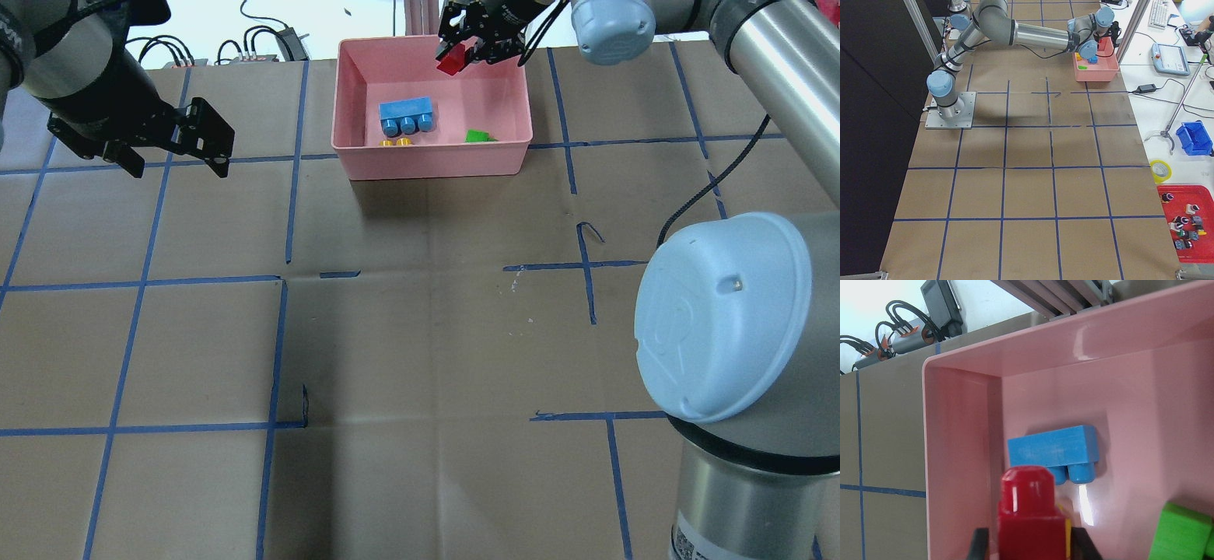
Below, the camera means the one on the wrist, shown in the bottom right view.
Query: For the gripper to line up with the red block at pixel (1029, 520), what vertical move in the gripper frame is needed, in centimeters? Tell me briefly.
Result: Target offset 2.1 cm up.
